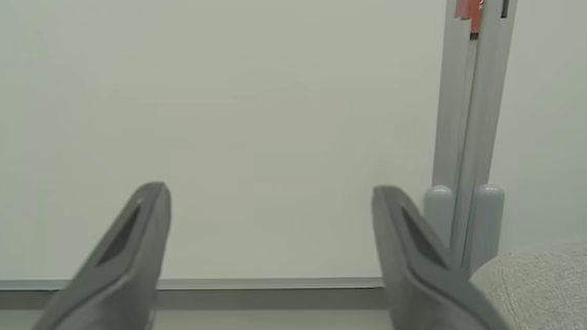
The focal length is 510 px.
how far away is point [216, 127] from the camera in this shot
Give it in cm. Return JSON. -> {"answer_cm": 68.4}
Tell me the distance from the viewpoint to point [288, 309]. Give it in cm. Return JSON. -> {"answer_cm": 83.4}
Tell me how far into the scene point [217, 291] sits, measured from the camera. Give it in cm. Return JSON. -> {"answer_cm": 87.7}
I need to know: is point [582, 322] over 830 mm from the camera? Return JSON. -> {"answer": false}
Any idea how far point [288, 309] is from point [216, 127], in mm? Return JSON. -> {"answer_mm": 338}
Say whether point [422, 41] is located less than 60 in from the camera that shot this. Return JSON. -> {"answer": true}
